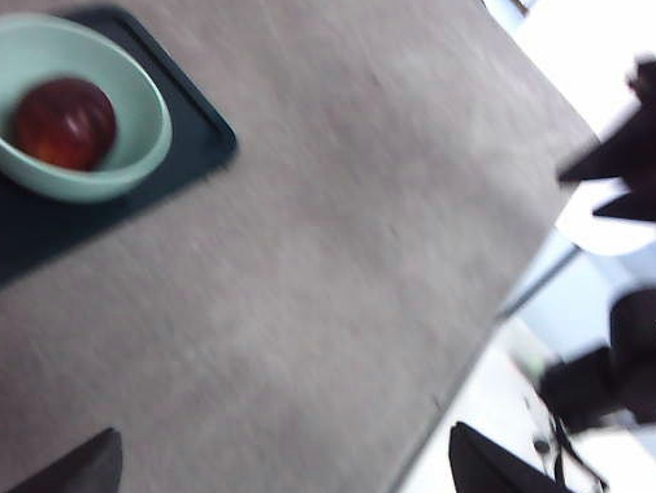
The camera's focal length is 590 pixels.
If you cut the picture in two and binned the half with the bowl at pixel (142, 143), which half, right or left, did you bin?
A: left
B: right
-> A: left
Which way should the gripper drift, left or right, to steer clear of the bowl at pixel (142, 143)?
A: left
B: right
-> B: right
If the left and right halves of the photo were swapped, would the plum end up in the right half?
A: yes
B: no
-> A: yes
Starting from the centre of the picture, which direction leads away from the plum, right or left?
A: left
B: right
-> B: right
